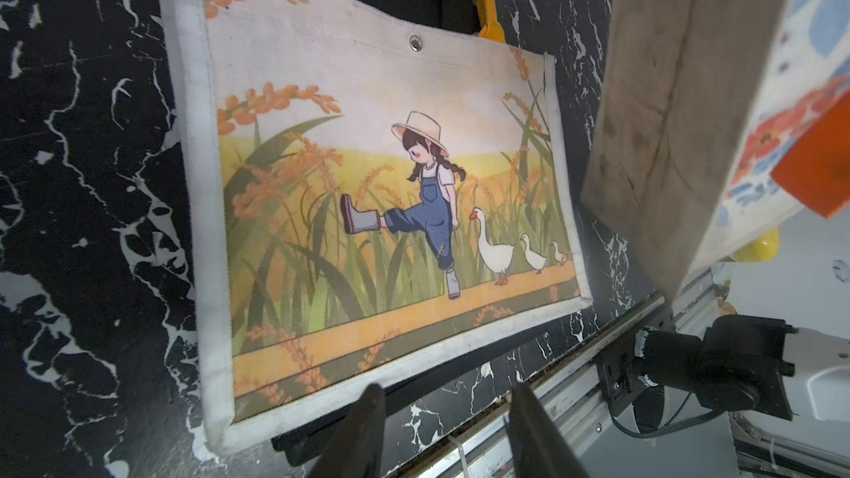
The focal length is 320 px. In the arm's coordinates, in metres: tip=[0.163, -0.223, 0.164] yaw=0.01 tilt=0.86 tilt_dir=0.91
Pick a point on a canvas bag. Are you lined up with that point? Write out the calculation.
Canvas bag: pixel (327, 310)
Going straight down, the gripper lands at: (328, 335)
Gap right in the picture ~ -0.002 m
Gap up in the picture ~ 0.014 m
Picture right, in the arm's axes = (cos(yaw), sin(yaw)) = (cos(0.01), sin(0.01)) = (1.000, 0.010)
Picture up, in the arm's axes = (-sin(yaw), cos(yaw)) = (-0.010, 1.000)
Move = gap right * picture right + gap up * picture up = -0.002 * (1.000, 0.010) + 0.014 * (-0.010, 1.000) = (-0.002, 0.014) m
New position = tip + move = (0.163, -0.223) + (-0.002, 0.014) = (0.161, -0.209) m
Distance to move = sqrt((-0.002)**2 + 0.014**2) = 0.014 m
Lined up (within 0.02 m)? 0.014 < 0.02, so yes
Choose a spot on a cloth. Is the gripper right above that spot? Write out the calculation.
Cloth: pixel (429, 216)
Going straight down, the gripper lands at: (328, 335)
Gap right in the picture ~ 0.072 m
Gap up in the picture ~ 0.076 m
Picture right, in the arm's axes = (cos(yaw), sin(yaw)) = (cos(0.01), sin(0.01)) = (1.000, 0.010)
Picture up, in the arm's axes = (-sin(yaw), cos(yaw)) = (-0.010, 1.000)
Move = gap right * picture right + gap up * picture up = 0.072 * (1.000, 0.010) + 0.076 * (-0.010, 1.000) = (0.071, 0.077) m
New position = tip + move = (0.163, -0.223) + (0.071, 0.077) = (0.234, -0.146) m
Distance to move = sqrt(0.071**2 + 0.077**2) = 0.105 m
Lined up (within 0.02 m)? 0.105 >= 0.02, so no
